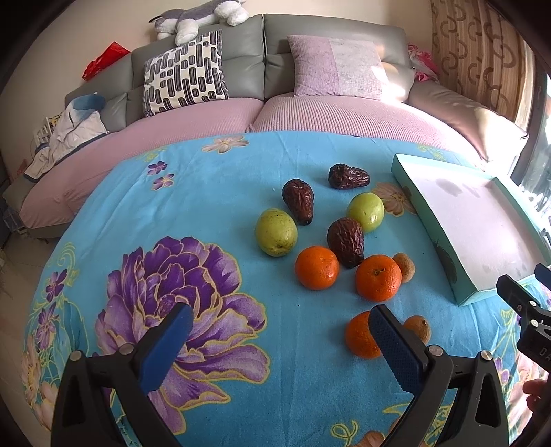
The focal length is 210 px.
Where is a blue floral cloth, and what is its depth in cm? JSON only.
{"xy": [165, 231], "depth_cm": 22.0}
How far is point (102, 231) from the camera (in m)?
0.223
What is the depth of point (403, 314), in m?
0.148
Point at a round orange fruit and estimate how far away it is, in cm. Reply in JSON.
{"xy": [360, 342], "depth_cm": 12.2}
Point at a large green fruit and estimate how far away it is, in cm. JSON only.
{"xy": [276, 235], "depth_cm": 17.8}
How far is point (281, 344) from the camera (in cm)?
14.2
